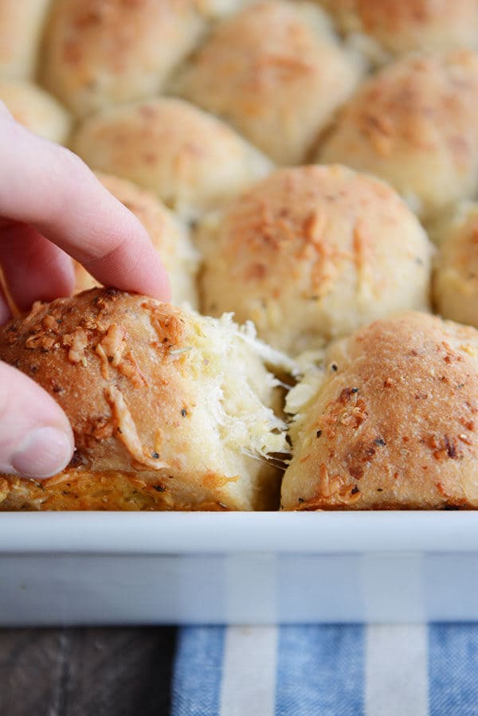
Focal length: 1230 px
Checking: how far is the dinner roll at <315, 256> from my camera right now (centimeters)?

approx. 32.1 centimeters

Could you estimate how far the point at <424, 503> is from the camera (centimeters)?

approx. 27.0 centimeters

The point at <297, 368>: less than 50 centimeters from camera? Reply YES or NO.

YES

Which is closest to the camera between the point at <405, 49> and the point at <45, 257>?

the point at <45, 257>

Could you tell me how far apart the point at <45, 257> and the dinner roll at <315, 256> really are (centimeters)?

approx. 7.1 centimeters

